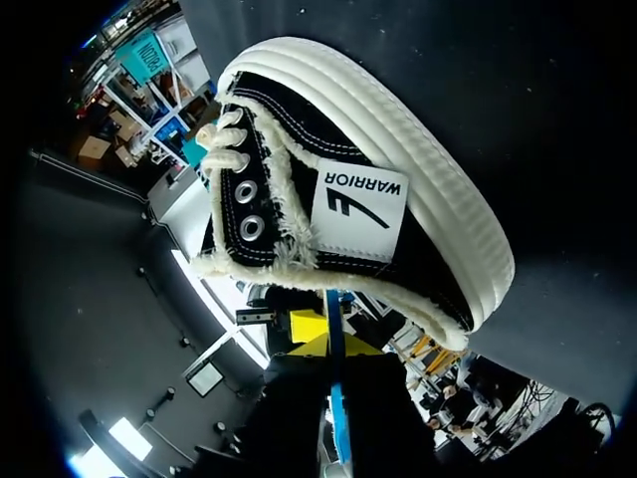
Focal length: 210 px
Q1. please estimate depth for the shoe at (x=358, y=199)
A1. around 3.0 inches

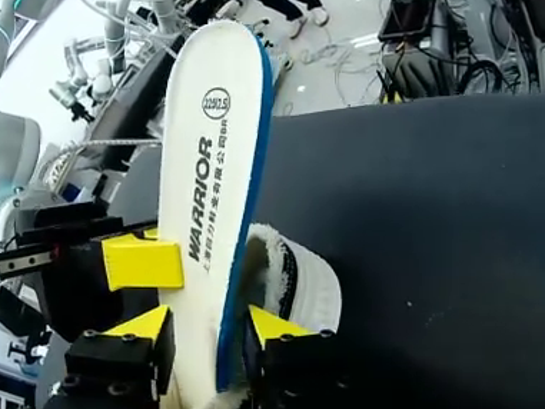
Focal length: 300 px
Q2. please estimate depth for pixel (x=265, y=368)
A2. around 3.0 inches

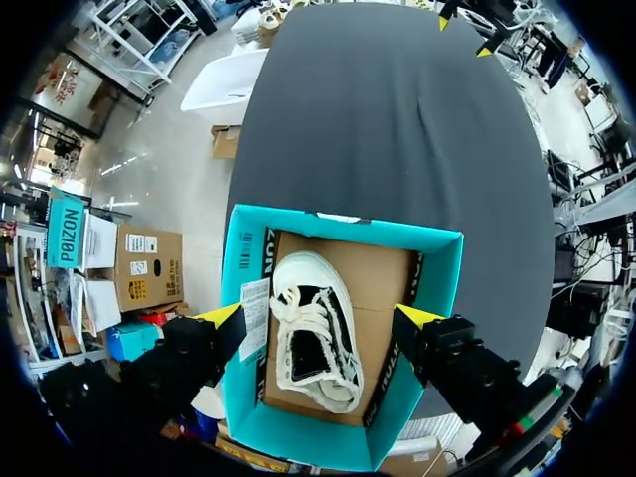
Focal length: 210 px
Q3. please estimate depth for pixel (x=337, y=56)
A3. around 14.1 inches

